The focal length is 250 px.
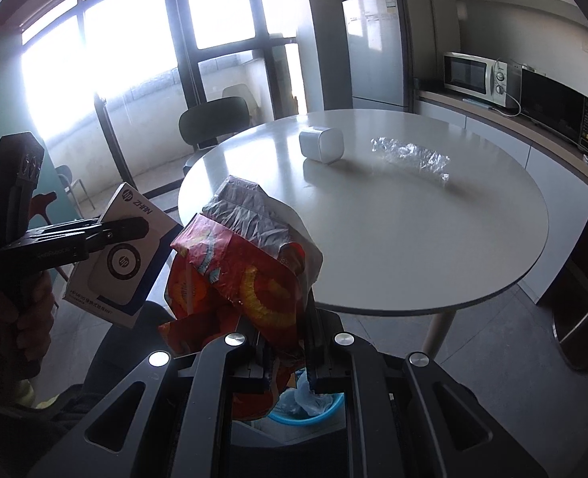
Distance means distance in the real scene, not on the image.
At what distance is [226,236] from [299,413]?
75.7 cm

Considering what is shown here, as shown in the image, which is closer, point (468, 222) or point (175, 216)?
point (468, 222)

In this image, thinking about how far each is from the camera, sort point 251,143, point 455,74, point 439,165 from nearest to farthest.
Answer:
1. point 439,165
2. point 251,143
3. point 455,74

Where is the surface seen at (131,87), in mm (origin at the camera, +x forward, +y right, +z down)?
(1851, -1748, -1633)

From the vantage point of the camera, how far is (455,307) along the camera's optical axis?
0.182m

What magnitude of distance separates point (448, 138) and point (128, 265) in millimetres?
674

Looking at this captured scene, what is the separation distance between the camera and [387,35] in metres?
0.995

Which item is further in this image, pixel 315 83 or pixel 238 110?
pixel 315 83

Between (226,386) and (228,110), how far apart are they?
170.7 centimetres

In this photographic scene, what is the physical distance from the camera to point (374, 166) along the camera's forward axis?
1.294 feet

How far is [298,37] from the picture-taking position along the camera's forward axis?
157.2cm

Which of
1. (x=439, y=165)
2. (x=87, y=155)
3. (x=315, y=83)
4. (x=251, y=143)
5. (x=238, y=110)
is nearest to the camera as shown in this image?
(x=439, y=165)

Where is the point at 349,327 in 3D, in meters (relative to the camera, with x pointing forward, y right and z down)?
(0.936, 0.223, 0.356)

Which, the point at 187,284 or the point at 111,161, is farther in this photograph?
the point at 111,161

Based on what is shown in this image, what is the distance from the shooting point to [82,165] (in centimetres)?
232.2

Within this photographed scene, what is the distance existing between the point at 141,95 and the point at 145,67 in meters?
0.485

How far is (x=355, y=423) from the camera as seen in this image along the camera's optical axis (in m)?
0.046

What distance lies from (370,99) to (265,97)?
1196mm

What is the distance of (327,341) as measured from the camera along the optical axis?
0.080m

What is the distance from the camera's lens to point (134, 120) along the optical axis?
7.202ft

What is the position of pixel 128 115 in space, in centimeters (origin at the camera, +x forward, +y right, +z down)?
(212.4, -191.5, -142.5)

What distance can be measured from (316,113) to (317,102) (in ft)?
4.197

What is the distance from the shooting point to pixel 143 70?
1636mm
